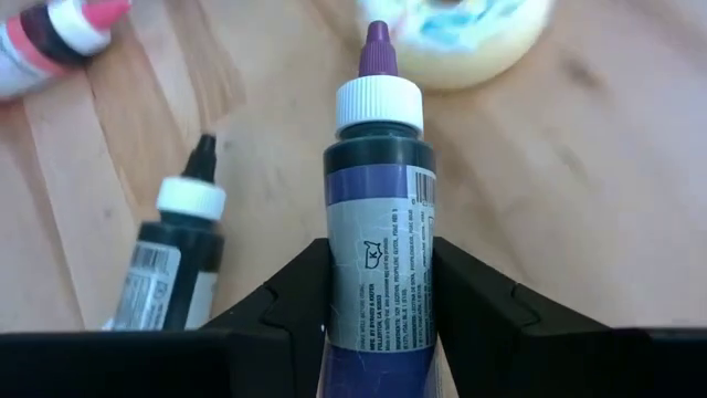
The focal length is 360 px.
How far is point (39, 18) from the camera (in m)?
0.194
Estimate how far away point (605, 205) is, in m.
0.138
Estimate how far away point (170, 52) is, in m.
0.208
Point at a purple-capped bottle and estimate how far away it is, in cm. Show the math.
Location: (379, 160)
Edges: (327, 209), (434, 209)
Size in the image = 434 - 327 = 107 px
Physical size ≈ 2.9 cm
Distance = focal length · physical size / size in the image = 360 · 2.9 / 107 = 9.8 cm
